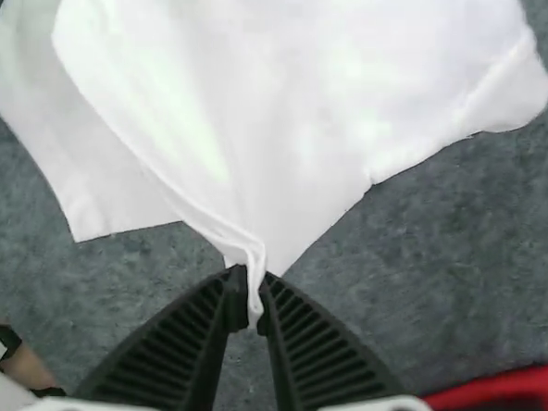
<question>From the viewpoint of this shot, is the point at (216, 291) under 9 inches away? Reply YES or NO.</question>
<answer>YES</answer>
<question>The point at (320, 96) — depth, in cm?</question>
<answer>18.3 centimeters</answer>
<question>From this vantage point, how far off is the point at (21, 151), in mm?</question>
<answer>202 millimeters</answer>
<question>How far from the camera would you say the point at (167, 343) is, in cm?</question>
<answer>9.5 centimeters</answer>
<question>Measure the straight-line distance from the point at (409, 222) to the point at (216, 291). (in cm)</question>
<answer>13.8 centimeters</answer>
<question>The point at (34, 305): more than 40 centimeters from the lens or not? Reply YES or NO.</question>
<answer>NO</answer>
